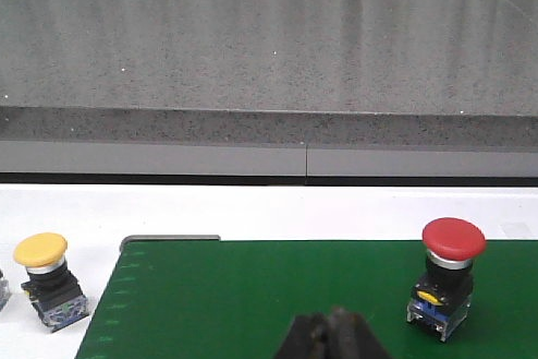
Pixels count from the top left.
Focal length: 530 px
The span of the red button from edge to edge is 3.8 cm.
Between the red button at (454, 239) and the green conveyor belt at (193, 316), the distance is 18.4 cm.
